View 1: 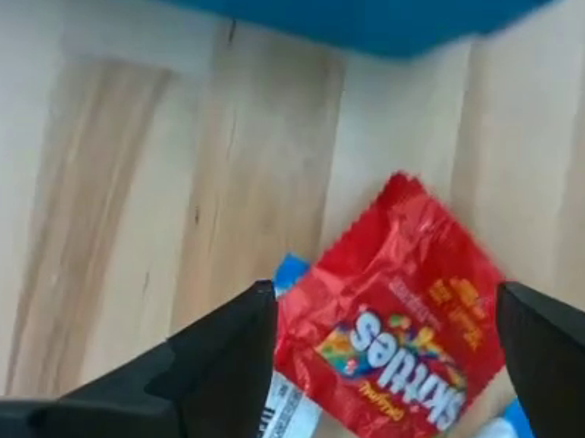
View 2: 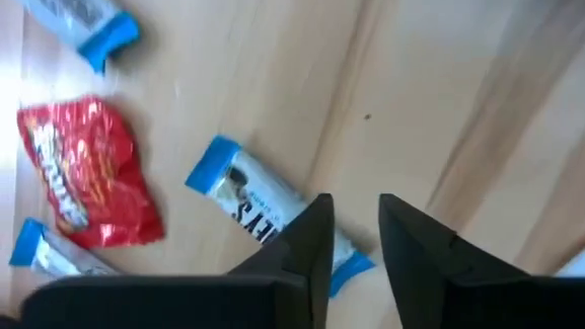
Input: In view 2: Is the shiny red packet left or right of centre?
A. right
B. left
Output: B.
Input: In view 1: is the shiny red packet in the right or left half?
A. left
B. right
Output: B.
